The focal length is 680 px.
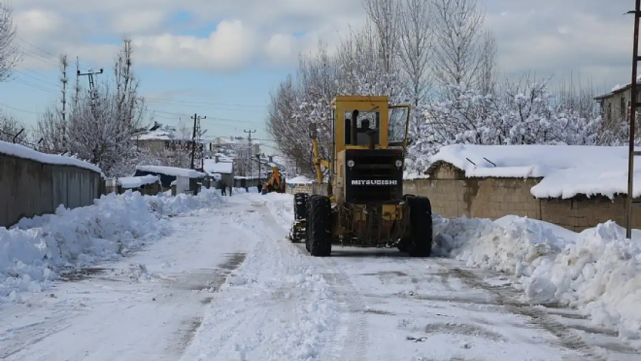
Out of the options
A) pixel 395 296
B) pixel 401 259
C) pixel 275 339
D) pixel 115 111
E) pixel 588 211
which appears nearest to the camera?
pixel 275 339

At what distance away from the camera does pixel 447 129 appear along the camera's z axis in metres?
27.9

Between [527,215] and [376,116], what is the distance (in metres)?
5.30

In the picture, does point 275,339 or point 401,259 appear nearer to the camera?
point 275,339

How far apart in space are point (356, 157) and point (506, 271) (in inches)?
152

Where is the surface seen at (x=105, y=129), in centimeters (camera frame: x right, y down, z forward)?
(-1320, -316, 4203)

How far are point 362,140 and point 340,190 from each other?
145 centimetres

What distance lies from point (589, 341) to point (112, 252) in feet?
31.4

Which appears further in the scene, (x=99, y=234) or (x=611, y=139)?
(x=611, y=139)

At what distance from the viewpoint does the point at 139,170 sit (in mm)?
51656

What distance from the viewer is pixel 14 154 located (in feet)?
42.9

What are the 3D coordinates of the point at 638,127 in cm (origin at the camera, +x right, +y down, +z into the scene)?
(1219, -203, 2616)

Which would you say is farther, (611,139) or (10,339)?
(611,139)

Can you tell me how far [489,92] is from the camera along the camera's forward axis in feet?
105

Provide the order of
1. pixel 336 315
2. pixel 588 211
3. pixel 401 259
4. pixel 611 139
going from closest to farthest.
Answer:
pixel 336 315
pixel 401 259
pixel 588 211
pixel 611 139

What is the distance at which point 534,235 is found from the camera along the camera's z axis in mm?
12000

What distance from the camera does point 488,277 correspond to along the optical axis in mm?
10633

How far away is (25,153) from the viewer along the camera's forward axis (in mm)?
13844

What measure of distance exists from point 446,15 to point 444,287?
26503 millimetres

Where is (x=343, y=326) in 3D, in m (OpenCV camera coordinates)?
(0.24, 1.51, 7.09)

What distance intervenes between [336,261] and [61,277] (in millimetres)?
4866

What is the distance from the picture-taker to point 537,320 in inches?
294

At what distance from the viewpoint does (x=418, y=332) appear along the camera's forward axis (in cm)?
685
